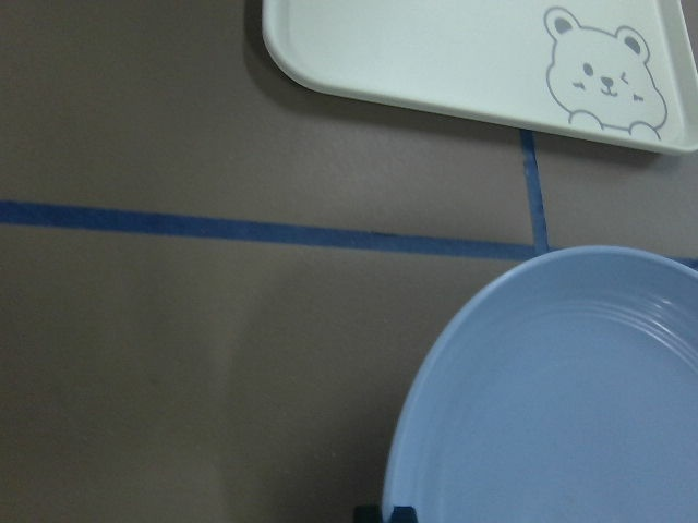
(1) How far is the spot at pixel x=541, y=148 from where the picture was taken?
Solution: roughly 30.6 cm
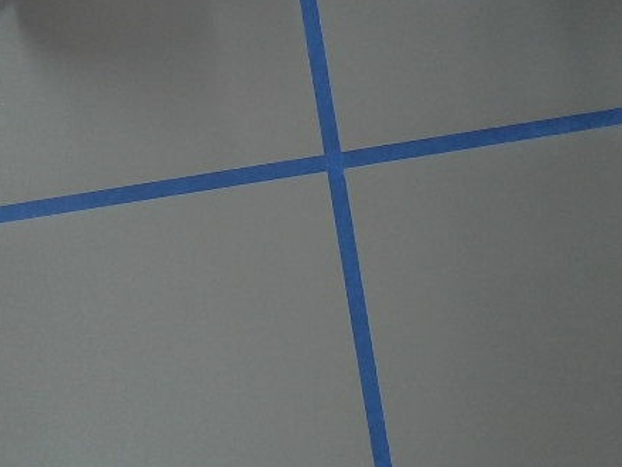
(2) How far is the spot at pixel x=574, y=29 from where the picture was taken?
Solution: roughly 39.3 cm
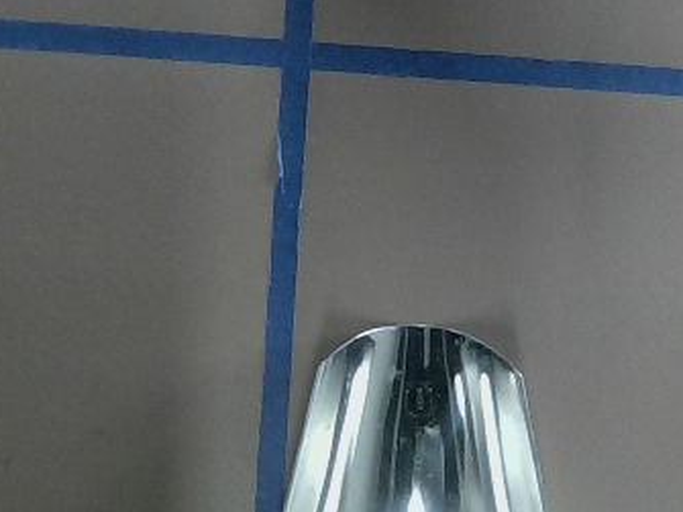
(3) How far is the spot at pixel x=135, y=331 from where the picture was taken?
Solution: roughly 34.1 cm
